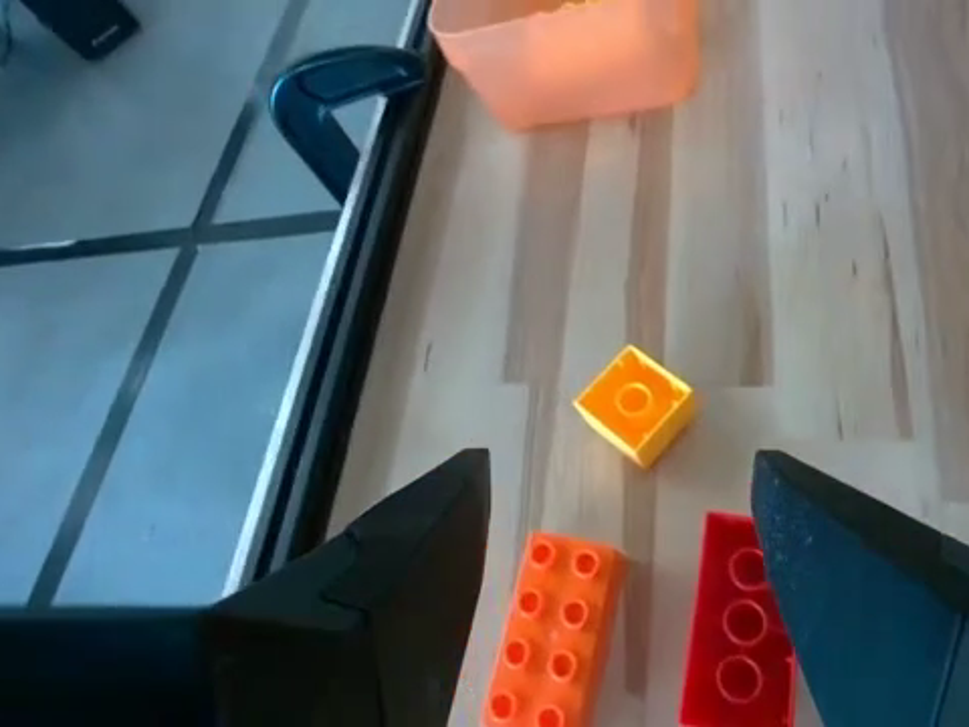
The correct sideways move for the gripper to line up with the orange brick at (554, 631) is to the left.
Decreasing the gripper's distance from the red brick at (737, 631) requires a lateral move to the right.
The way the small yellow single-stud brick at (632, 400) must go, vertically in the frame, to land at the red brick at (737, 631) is down.
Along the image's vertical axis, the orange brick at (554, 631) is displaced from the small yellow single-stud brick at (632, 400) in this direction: down.
